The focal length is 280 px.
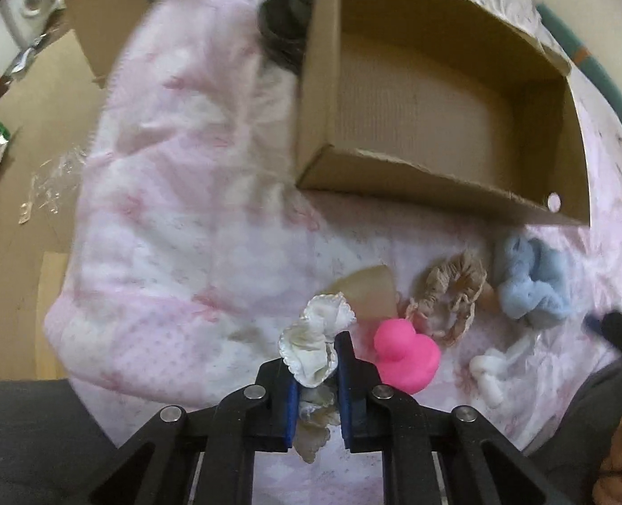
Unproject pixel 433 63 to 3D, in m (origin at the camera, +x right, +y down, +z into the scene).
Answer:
(0.134, -0.214, 0.233)

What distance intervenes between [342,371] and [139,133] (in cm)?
23.6

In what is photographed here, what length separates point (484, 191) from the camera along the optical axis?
138 mm

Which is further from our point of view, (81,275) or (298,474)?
(81,275)

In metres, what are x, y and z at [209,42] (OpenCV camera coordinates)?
(-0.104, -0.214, 0.205)

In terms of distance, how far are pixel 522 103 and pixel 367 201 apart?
28.2 cm

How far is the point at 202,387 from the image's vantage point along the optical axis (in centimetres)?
14.0

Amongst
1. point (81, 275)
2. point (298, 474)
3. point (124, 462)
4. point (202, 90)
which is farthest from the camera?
point (202, 90)

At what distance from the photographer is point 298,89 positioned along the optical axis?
0.23 metres

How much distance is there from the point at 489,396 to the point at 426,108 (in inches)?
10.45

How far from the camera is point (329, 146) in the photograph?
114 mm

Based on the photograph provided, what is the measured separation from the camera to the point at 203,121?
0.20 metres

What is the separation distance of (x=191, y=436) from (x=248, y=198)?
0.491ft

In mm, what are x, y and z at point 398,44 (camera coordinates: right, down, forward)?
(90, -221, 220)

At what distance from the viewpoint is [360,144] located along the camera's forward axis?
8.52 inches

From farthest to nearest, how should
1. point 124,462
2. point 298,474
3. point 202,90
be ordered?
point 202,90
point 298,474
point 124,462

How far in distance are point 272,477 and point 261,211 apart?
0.18m

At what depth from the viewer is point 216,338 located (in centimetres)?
15.9

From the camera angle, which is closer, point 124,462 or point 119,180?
point 124,462

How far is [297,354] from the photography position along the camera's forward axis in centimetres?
9.3

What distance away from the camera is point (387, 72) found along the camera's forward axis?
0.732 ft

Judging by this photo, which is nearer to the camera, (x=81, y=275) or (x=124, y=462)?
(x=124, y=462)

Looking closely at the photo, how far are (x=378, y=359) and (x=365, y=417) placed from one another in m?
0.11
